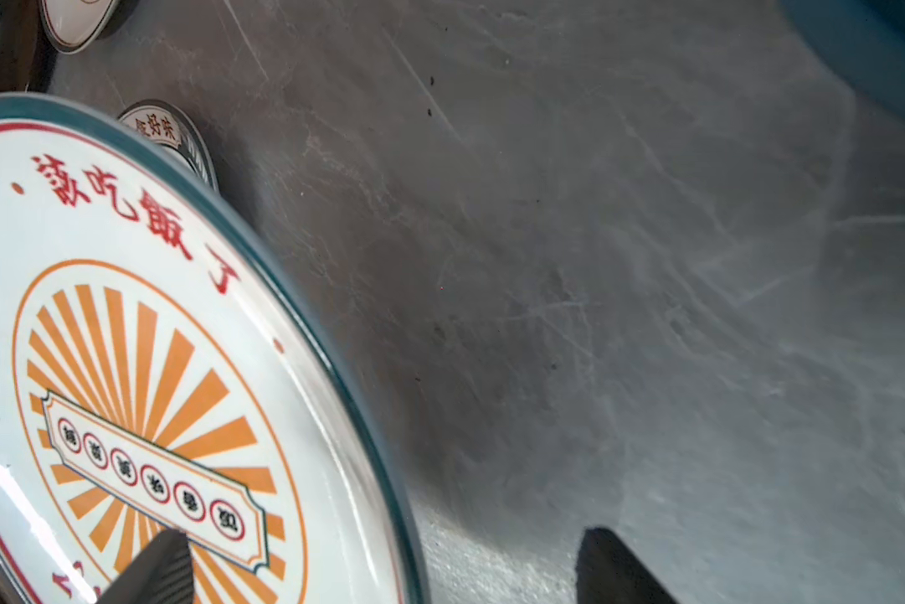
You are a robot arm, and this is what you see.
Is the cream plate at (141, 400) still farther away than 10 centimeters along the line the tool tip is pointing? nope
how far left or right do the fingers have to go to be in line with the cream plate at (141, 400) It comes to 6.4 centimeters to the left.
